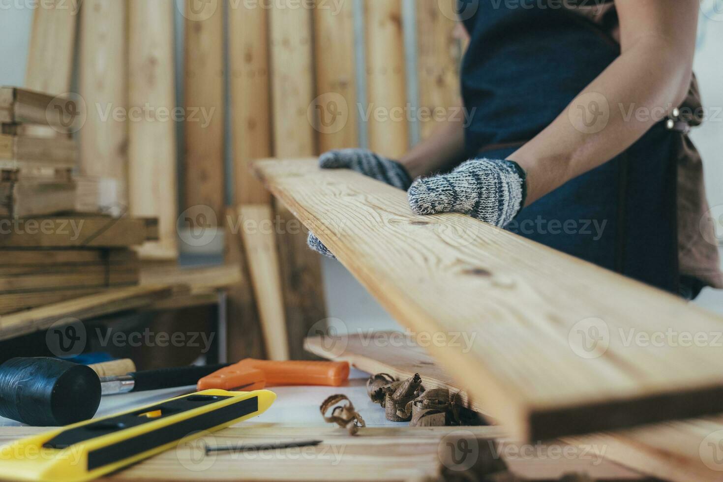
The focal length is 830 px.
Is the orange handled tool more than 0.064m in width? Reply YES or NO.
NO
How far do you reckon the gray knitted glove @ <473, 192> is from the orange handled tool @ <276, 374>? Report lengths in m. Number only.
0.364
